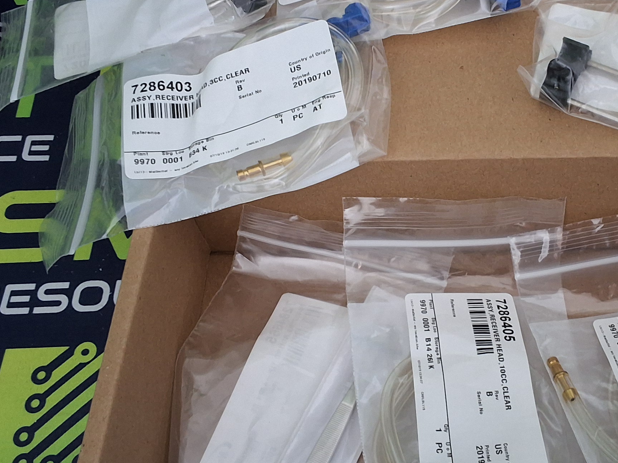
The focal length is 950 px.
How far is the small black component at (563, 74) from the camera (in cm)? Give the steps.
Endpoints: (578, 41), (551, 101)
Real size ≈ 2.7 cm
Apparent size = √((578 − 551)² + (101 − 41)²) = 66 px
Distance = focal length × real size ÷ apparent size = 950 × 2.7 ÷ 66 = 38.9 cm
